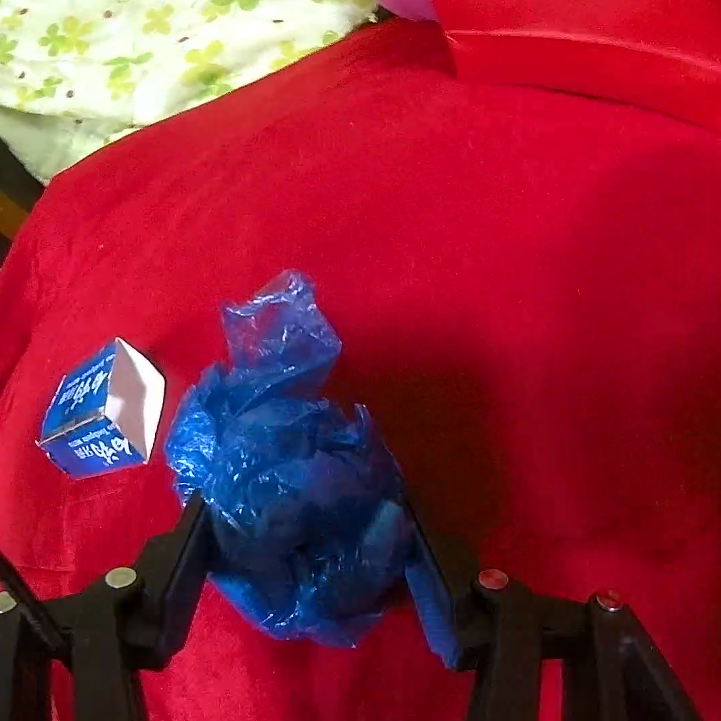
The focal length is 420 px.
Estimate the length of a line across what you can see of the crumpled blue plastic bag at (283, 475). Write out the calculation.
Physical size ≈ 5.1 cm
Edge pixels: (210, 509), (377, 432)
Size in the image = √((377 - 210)² + (509 - 432)²) = 184 px
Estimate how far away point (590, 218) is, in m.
0.13
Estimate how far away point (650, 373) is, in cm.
10.2
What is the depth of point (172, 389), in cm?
23.5
